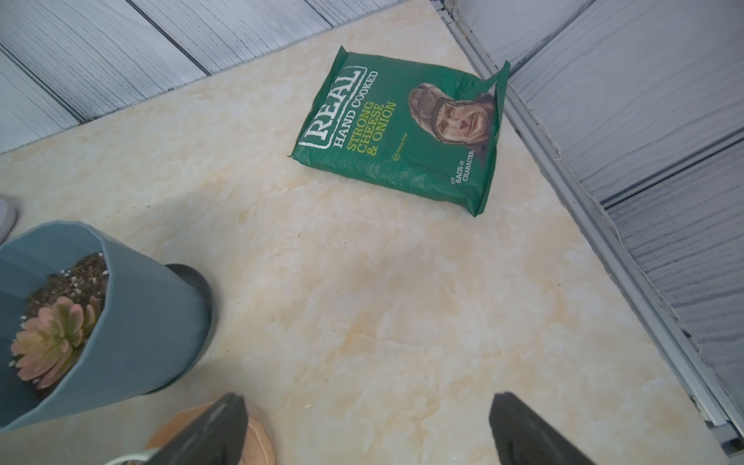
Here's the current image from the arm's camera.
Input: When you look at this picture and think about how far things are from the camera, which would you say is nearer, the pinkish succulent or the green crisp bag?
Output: pinkish succulent
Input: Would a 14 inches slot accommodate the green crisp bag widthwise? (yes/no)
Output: Yes.
